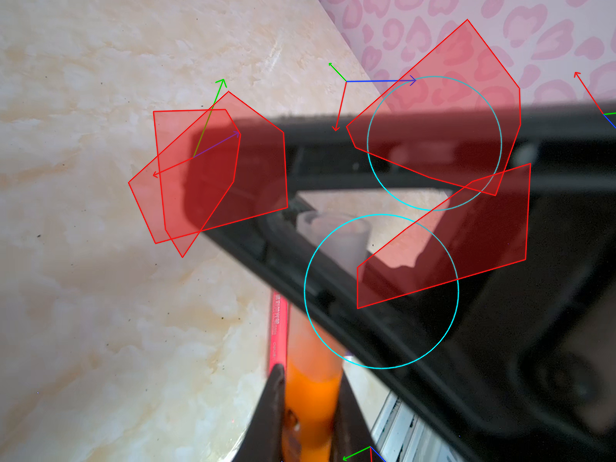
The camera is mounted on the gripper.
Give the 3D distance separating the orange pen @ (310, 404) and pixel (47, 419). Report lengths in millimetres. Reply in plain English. 196mm or so.
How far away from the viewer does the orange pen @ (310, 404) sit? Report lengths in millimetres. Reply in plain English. Depth: 67mm.
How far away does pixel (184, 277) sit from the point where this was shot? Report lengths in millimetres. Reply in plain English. Close to 232mm.
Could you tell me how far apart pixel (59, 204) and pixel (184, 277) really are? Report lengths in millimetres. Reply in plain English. Approximately 107mm.
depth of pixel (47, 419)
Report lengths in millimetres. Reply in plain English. Pixel (47, 419) sits about 156mm away.
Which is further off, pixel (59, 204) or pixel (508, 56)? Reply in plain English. Probably pixel (508, 56).
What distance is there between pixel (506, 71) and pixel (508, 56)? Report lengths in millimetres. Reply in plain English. It's about 25mm.
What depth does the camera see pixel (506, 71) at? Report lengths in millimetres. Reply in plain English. Roughly 541mm.
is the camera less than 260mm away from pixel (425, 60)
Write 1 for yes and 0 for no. 0
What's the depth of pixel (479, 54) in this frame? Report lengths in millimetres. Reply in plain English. Pixel (479, 54) sits about 555mm away.
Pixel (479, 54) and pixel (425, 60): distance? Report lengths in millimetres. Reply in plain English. Approximately 109mm.
